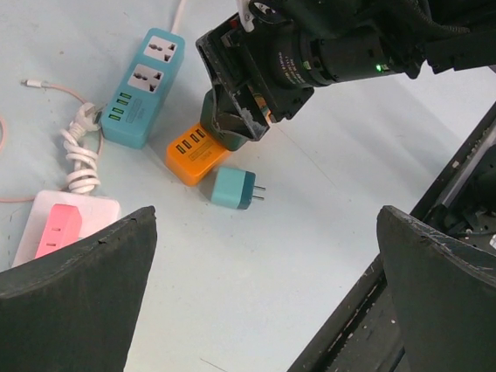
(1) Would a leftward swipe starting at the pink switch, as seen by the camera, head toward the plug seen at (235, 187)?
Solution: no
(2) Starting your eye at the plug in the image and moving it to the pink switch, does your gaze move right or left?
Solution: left
